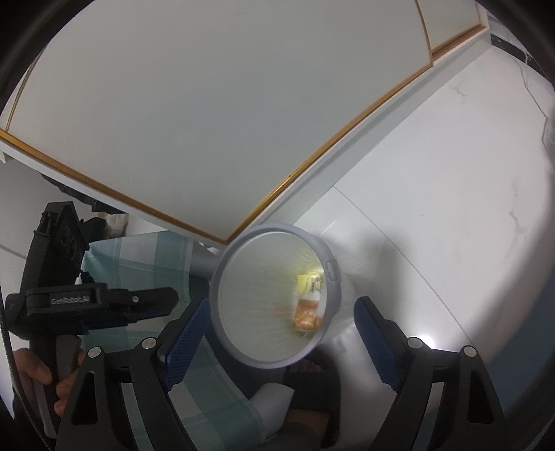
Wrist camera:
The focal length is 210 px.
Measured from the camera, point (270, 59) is 23.6 cm away.
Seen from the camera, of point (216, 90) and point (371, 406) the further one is point (371, 406).
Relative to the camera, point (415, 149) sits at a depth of 42.6 cm.
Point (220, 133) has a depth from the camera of 29.9 cm.
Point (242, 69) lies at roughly 23.3 cm from the camera.
